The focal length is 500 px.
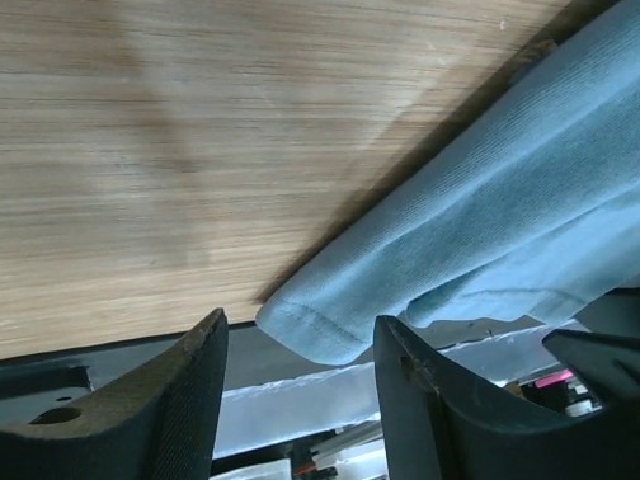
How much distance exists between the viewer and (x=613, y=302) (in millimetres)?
310

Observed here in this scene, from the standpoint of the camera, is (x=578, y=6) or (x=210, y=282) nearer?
(x=578, y=6)

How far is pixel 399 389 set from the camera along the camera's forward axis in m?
0.106

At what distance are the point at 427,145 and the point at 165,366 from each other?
84mm

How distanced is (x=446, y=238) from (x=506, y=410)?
97 mm

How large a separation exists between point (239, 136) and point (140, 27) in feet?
0.109

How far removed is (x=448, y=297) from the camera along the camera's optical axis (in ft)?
0.734

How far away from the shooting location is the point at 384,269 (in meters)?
0.173

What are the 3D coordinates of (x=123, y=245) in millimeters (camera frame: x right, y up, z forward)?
(-53, -2, 133)

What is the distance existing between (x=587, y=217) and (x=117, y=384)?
18.3 centimetres

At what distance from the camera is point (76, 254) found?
13.0cm

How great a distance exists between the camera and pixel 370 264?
16.8 centimetres

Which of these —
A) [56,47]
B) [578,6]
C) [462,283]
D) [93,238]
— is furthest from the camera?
[462,283]

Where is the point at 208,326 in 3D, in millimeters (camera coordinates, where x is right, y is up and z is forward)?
(-28, -22, 126)

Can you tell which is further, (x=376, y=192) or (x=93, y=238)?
(x=376, y=192)

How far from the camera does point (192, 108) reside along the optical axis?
0.315 ft

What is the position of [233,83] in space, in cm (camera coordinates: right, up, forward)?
(-1.6, 2.9, 9.3)

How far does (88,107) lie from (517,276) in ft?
0.672

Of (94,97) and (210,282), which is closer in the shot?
(94,97)

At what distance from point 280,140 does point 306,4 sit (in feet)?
0.112

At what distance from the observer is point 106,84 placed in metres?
0.085

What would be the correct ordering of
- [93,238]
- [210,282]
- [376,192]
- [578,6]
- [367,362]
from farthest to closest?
[367,362], [210,282], [376,192], [93,238], [578,6]

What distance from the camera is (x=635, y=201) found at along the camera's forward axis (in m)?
0.198
